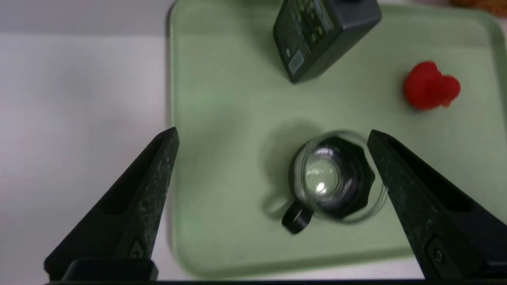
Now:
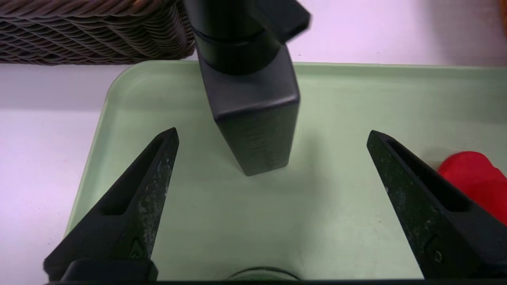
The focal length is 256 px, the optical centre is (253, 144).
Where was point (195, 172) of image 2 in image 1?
[256, 84]
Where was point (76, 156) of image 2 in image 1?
[149, 77]
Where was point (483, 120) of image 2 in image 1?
[431, 44]
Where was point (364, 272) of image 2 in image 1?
hidden
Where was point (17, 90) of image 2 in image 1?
[61, 15]
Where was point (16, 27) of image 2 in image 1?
out of view
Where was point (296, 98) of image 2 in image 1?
[382, 18]
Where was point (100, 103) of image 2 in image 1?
[157, 29]
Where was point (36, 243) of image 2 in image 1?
[138, 147]
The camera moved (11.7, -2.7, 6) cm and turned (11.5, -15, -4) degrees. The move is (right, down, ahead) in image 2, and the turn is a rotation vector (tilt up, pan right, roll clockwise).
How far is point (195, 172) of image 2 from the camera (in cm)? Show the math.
In image 1: (256, 84)
Lens distortion: small
Without the rotation = (256, 84) rotated by (-11.5, 15, 4) degrees = (326, 138)
Disparity in x = 326 - 195 = 131 px
Pixels from centre = 326 - 253 = 73 px
Depth = (focal length × move right - pixels from centre × move ahead) / disparity = (256 × 11.7 - 73 × 6) / 131 = (2995.2 - 438) / 131 = 2557.2 / 131 = 19.5 cm
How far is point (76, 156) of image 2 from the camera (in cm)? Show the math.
In image 1: (149, 77)
Lens distortion: small
Without the rotation = (149, 77) rotated by (-11.5, 15, 4) degrees = (226, 128)
Disparity in x = 226 - 76 = 150 px
Pixels from centre = 226 - 253 = -27 px
Depth = (focal length × move right - pixels from centre × move ahead) / disparity = (256 × 11.7 - (-27) × 6) / 150 = (2995.2 - (-162)) / 150 = 3157.2 / 150 = 21.0 cm
